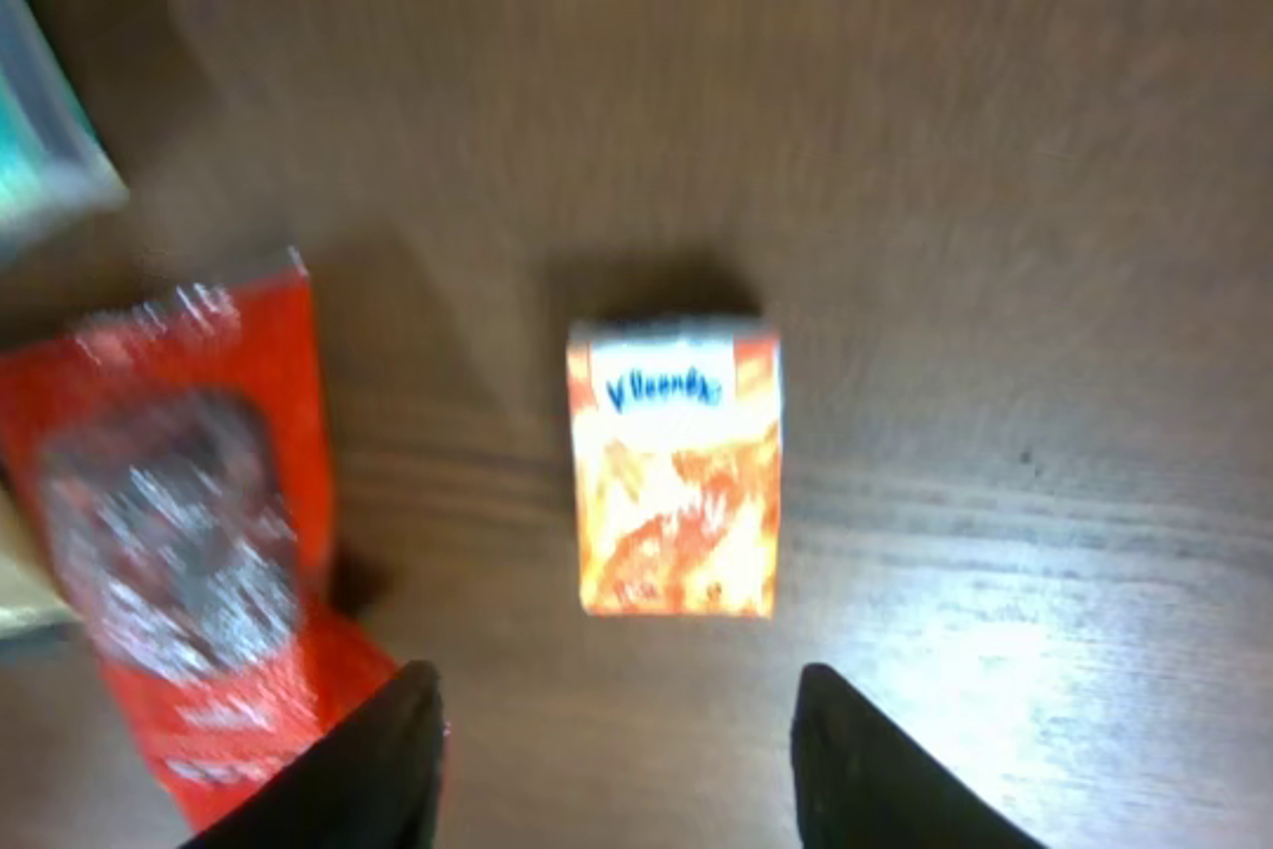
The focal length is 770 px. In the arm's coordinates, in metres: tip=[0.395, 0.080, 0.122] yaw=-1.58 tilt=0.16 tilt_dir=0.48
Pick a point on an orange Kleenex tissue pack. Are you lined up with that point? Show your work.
Orange Kleenex tissue pack: pixel (675, 385)
Going straight down, the gripper lands at: (645, 457)
Offset right in the picture ≈ 0.007 m
Offset up in the picture ≈ 0.018 m
Picture right, in the arm's axes = (cos(yaw), sin(yaw)) = (cos(-1.58), sin(-1.58)) = (-0.009, -1.000)
Picture up, in the arm's axes = (-sin(yaw), cos(yaw)) = (1.000, -0.009)
Move = offset right · picture right + offset up · picture up = 0.007 · (-0.009, -1.000) + 0.018 · (1.000, -0.009) = (0.018, -0.007) m
New position = tip + move = (0.395, 0.080) + (0.018, -0.007) = (0.413, 0.073) m
Distance to move = √(0.018² + (-0.007)²) = 0.019 m
Lined up (within 0.02 m)? 0.019 < 0.02, so yes
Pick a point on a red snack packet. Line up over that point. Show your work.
Red snack packet: pixel (152, 413)
Going straight down, the gripper lands at: (645, 457)
Offset right in the picture ≈ -0.127 m
Offset up in the picture ≈ 0.007 m
Picture right, in the arm's axes = (cos(yaw), sin(yaw)) = (cos(-1.58), sin(-1.58)) = (-0.009, -1.000)
Picture up, in the arm's axes = (-sin(yaw), cos(yaw)) = (1.000, -0.009)
Move = offset right · picture right + offset up · picture up = -0.127 · (-0.009, -1.000) + 0.007 · (1.000, -0.009) = (0.008, 0.127) m
New position = tip + move = (0.395, 0.080) + (0.008, 0.127) = (0.403, 0.207) m
Distance to move = √(0.008² + 0.127²) = 0.127 m
Already lined up (within 0.02 m)? 0.127 ≥ 0.02, so no
